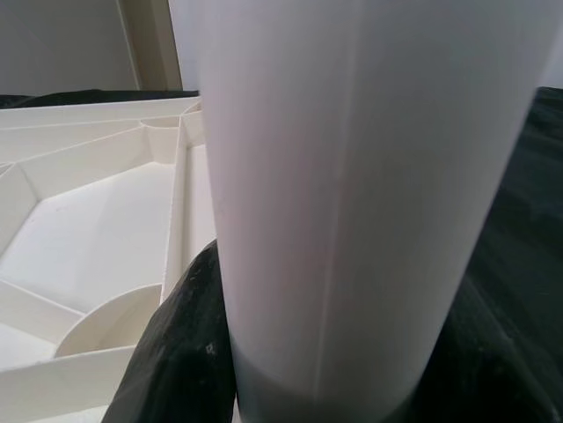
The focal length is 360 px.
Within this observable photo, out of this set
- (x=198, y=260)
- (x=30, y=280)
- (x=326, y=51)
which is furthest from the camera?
(x=30, y=280)

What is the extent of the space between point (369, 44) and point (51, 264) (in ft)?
0.749

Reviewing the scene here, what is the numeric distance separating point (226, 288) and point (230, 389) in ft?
0.065

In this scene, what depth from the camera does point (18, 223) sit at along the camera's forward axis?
238mm

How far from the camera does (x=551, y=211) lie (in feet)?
0.804

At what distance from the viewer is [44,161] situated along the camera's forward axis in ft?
0.879

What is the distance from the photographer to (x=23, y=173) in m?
0.262

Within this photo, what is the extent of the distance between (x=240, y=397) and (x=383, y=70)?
0.198ft

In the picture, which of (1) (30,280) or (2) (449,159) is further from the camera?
(1) (30,280)

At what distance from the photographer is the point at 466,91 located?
4.3 centimetres

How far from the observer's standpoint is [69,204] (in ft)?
0.834

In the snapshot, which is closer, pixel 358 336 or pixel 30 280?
pixel 358 336

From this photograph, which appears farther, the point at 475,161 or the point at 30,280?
the point at 30,280

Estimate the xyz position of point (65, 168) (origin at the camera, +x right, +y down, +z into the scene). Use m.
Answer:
(-0.162, -0.029, 0.267)

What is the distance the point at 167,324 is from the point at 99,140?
25.3cm

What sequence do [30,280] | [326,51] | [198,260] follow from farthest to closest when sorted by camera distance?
[30,280]
[198,260]
[326,51]

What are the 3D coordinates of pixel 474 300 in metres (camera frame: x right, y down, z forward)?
(0.033, 0.016, 0.060)

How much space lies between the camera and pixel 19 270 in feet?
0.675

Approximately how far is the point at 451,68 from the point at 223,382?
0.188ft

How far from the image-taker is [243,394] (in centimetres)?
6.5

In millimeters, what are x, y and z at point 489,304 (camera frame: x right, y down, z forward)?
(36, 17, 62)

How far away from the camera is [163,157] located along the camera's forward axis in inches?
11.21
